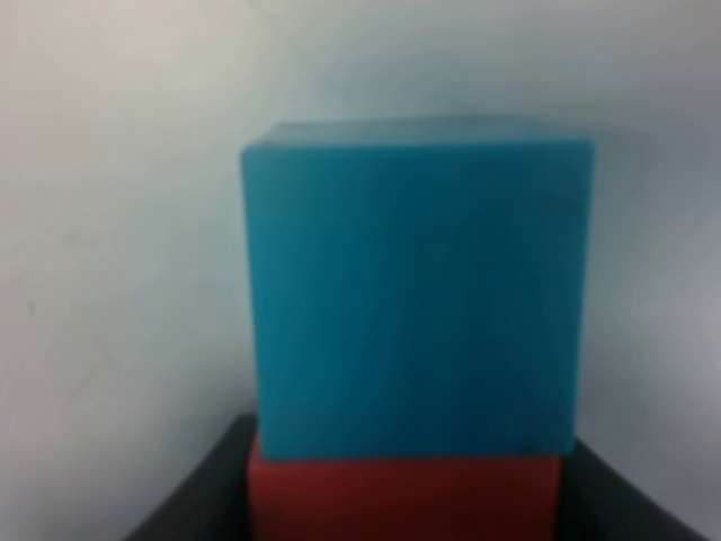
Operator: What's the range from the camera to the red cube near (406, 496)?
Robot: Close to 0.105 m.
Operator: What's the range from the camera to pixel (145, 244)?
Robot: Close to 0.129 m.
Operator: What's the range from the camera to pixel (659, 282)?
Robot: Close to 0.139 m.
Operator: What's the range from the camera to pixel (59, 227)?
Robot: Close to 0.127 m.
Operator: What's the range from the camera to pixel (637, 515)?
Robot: Close to 0.099 m.
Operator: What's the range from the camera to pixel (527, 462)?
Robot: Close to 0.104 m.
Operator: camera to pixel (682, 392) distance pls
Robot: Estimated at 0.144 m.
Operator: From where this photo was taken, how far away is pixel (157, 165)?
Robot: Roughly 0.126 m from the viewpoint.
